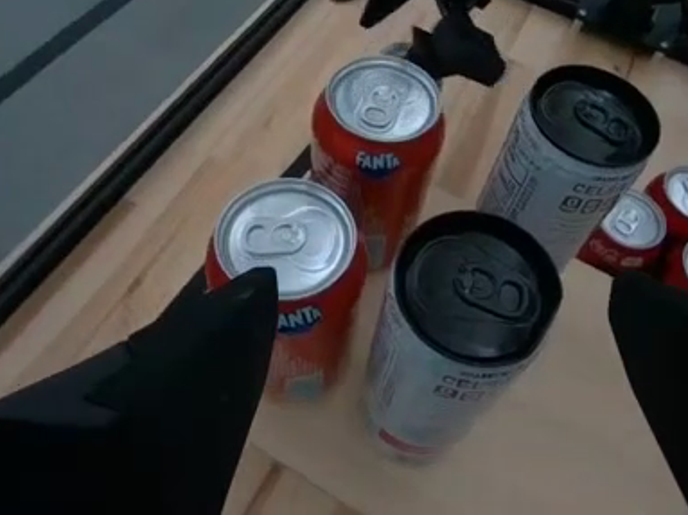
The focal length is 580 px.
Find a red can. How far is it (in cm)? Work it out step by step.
Location: (379, 126)
Edge pixels: (313, 139), (428, 177)
Size in the image = √((428 - 313)² + (177 - 139)²) = 121 px
Physical size ≈ 5.7 cm
Distance = focal length · physical size / size in the image = 580 · 5.7 / 121 = 27.3 cm
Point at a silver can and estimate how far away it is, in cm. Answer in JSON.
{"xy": [471, 305], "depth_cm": 18.1}
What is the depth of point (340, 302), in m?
0.22
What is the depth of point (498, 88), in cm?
66.2
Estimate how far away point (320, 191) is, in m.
0.24
